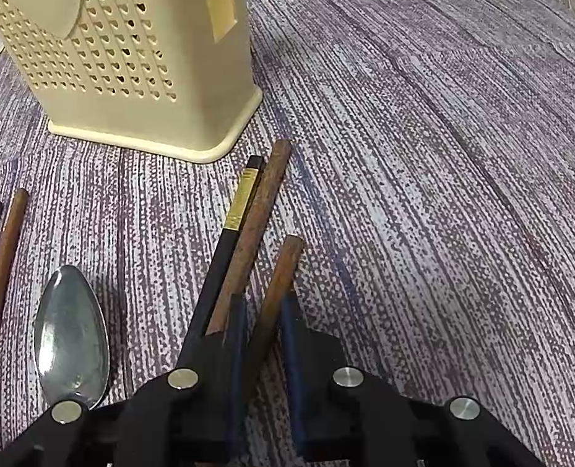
Relative to the camera, point (419, 228) sits at a depth of 148 mm.
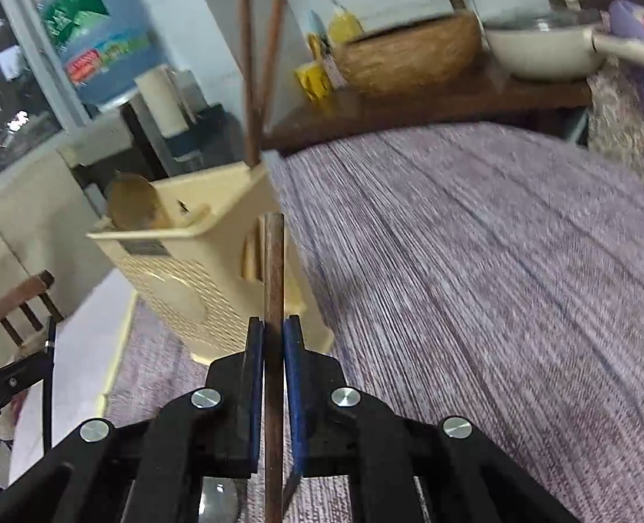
Relative to the camera, point (352, 207) sits at a depth of 436 mm.
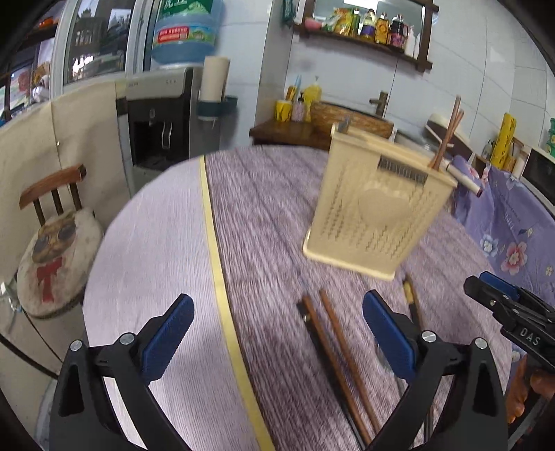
Relative to the camera, point (403, 205) sits at a depth of 188 mm.
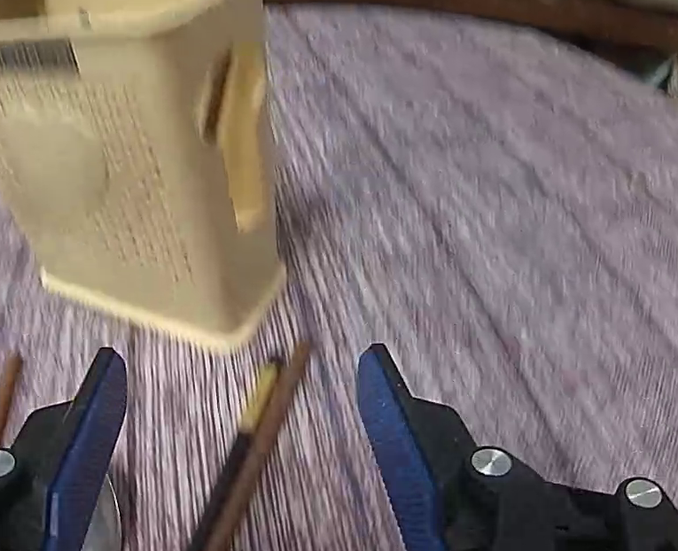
Relative to the camera, point (369, 184) sits at a depth of 334 mm.
